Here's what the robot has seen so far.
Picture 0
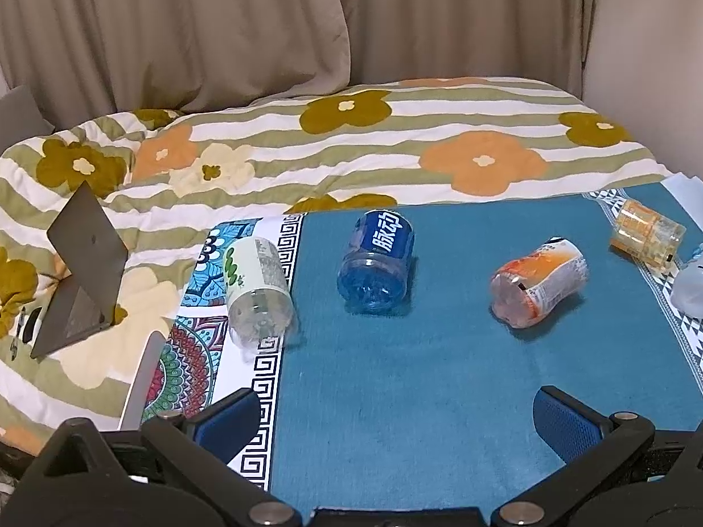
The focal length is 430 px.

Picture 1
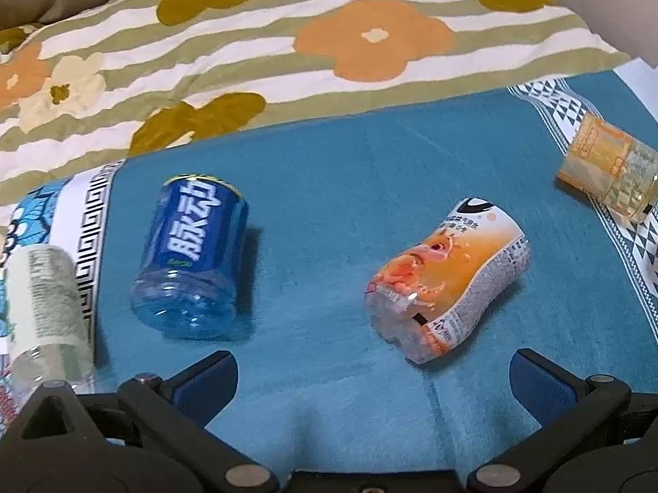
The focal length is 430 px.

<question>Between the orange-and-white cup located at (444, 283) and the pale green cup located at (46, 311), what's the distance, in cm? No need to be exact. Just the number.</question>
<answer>24</answer>
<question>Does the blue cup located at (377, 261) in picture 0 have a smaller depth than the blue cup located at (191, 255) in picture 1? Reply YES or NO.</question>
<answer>NO</answer>
